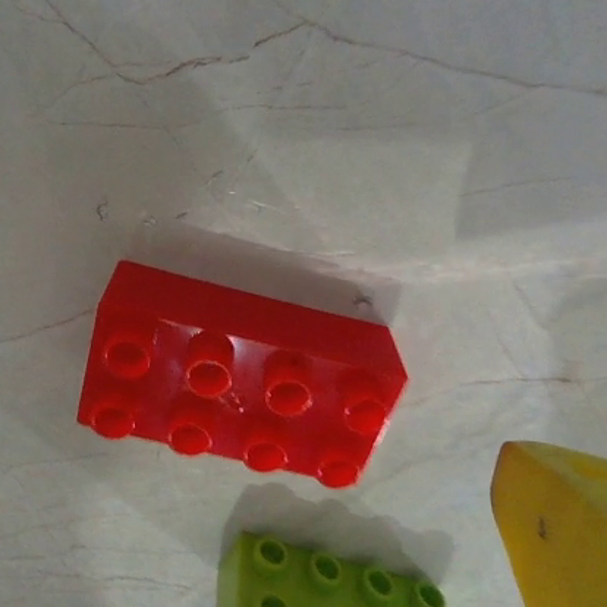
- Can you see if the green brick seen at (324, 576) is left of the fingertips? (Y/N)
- N
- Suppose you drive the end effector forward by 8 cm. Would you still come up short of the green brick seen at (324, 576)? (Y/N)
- N
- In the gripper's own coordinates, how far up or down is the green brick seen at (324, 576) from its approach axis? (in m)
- Down 0.072 m
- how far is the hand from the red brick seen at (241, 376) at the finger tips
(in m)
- Roughly 0.026 m
